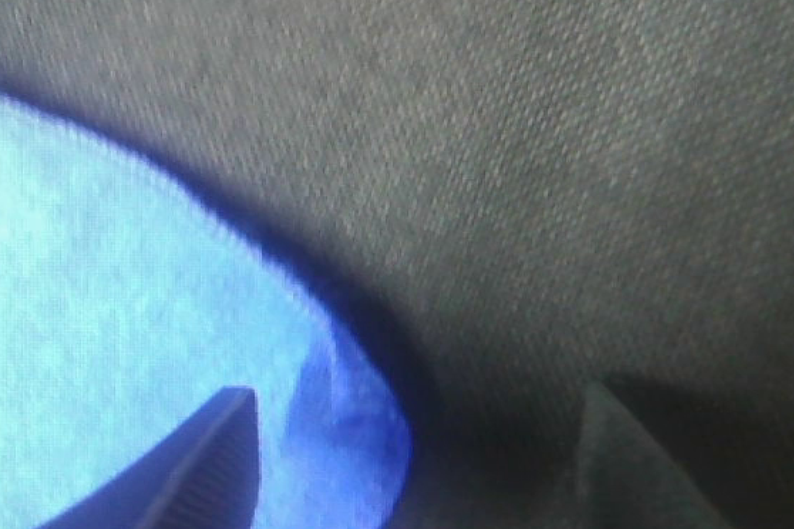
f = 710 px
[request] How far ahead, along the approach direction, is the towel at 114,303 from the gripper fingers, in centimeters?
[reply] about 2.7 cm
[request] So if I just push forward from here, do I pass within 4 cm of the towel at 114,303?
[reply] no
